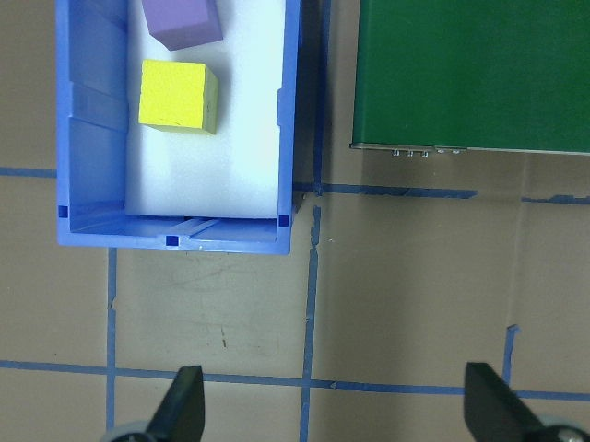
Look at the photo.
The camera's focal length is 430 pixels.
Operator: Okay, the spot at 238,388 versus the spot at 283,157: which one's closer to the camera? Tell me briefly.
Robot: The spot at 283,157 is in front.
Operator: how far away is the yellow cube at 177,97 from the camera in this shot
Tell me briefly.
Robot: I'd say 15.6 inches.
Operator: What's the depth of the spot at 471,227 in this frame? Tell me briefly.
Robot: Depth: 19.4 inches.
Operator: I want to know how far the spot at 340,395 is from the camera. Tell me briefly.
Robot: About 20.5 inches.
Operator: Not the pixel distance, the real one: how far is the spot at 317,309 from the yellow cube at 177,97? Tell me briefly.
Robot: Close to 11.1 inches.
